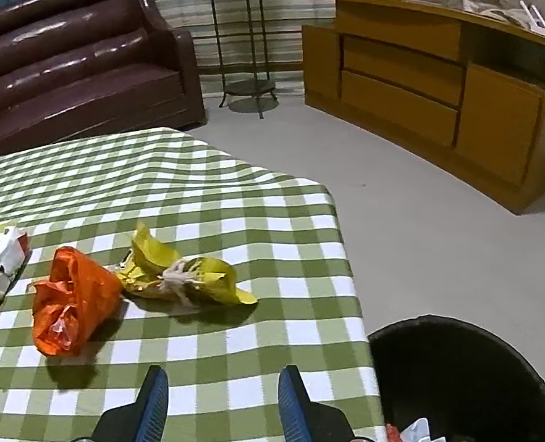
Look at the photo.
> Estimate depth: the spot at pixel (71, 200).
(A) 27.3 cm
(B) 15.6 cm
(A) 27.3 cm
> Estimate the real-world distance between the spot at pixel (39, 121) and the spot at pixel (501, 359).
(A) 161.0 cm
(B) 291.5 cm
(A) 161.0 cm
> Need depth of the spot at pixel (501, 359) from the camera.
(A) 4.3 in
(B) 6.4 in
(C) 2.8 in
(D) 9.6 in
(D) 9.6 in
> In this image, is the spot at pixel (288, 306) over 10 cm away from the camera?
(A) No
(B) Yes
(B) Yes
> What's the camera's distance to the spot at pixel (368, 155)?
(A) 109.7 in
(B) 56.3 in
(B) 56.3 in
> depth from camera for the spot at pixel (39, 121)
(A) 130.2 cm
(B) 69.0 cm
(A) 130.2 cm
